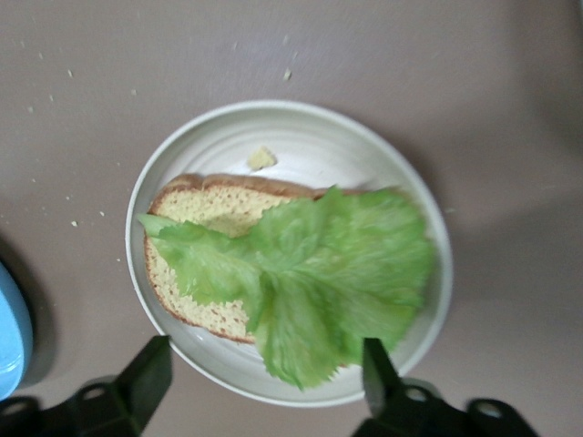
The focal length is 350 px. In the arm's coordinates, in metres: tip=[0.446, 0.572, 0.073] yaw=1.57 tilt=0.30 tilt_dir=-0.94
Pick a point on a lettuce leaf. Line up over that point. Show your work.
Lettuce leaf: pixel (329, 273)
Spot straight below the gripper: (287, 312)
Gap right in the picture ≈ 0.021 m
Gap up in the picture ≈ 0.020 m
Picture right, in the arm's axes = (cos(yaw), sin(yaw)) = (cos(1.57), sin(1.57)) = (0.001, 1.000)
Picture up, in the arm's axes = (-sin(yaw), cos(yaw)) = (-1.000, 0.001)
Move = gap right × picture right + gap up × picture up = 0.021 × (0.001, 1.000) + 0.020 × (-1.000, 0.001) = (-0.020, 0.021) m
Goal = tip + move = (0.446, 0.572) + (-0.020, 0.021) = (0.426, 0.593) m
Distance to move = √((-0.020)² + 0.021²) = 0.029 m
Lined up before the move (within 0.02 m)? 0.029 ≥ 0.02, so no
